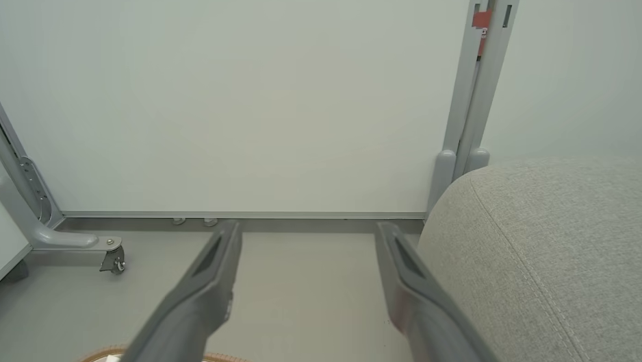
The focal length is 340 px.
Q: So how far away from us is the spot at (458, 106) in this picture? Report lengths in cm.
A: 69.4
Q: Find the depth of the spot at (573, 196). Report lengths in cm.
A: 36.3
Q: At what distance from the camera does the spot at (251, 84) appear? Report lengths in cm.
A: 67.1
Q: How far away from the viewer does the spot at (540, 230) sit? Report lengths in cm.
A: 33.5
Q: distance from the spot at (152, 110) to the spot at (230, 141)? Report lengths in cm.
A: 17.3
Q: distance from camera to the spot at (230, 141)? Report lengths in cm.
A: 73.1
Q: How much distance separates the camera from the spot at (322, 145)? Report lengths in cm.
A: 73.2
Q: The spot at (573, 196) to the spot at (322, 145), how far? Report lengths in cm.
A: 46.2
